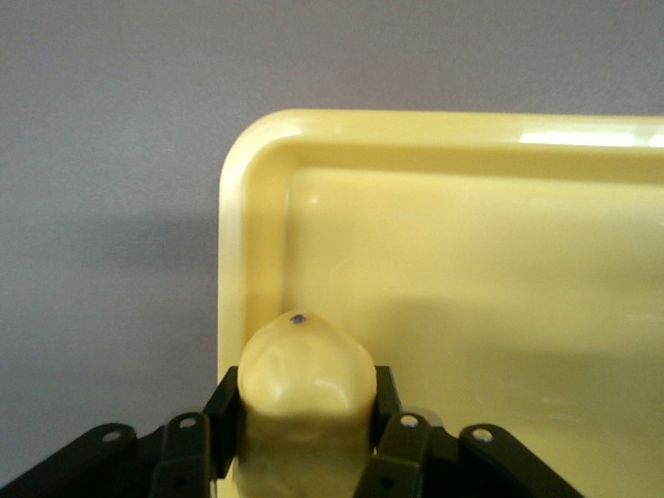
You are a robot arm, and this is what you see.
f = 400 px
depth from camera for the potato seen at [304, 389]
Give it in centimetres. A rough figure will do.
13 cm, roughly.

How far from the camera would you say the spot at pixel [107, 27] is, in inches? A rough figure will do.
The spot at pixel [107, 27] sits about 9 in away.

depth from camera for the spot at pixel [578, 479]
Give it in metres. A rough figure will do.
That's 0.20 m.

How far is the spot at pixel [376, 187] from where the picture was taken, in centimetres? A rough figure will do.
21 cm or so.

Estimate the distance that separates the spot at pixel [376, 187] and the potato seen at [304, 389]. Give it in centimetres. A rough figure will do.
The distance is about 12 cm.

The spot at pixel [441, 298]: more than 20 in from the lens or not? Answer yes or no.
no

